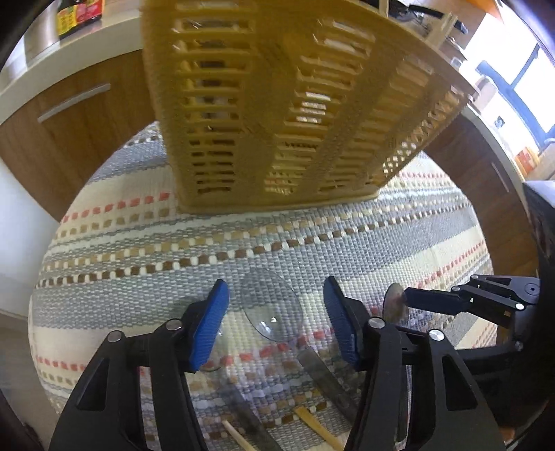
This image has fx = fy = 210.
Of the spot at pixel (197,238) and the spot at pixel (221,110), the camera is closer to the spot at pixel (221,110).
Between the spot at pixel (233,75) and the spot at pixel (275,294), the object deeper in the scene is the spot at pixel (275,294).
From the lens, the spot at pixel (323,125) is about 9 centimetres away.
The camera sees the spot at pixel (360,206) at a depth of 19 centimetres.
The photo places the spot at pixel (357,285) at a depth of 15 centimetres.
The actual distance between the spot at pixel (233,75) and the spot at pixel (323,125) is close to 5 centimetres.
